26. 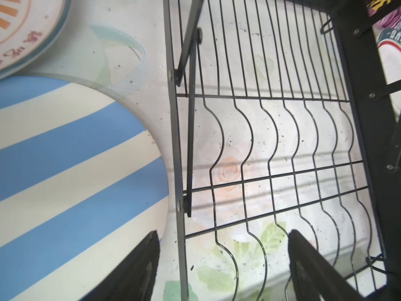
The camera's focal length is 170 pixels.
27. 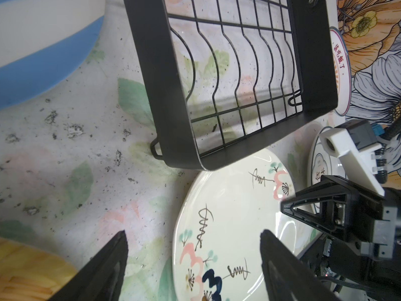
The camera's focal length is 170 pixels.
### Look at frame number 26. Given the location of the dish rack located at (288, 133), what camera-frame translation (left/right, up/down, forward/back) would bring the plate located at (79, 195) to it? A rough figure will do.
0.21 meters to the right, then 0.06 meters up, then 0.08 meters forward

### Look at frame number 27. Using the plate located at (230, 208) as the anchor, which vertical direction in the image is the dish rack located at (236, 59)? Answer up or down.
Up

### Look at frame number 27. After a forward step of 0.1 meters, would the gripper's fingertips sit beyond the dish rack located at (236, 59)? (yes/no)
No

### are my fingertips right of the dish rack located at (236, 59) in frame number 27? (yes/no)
No

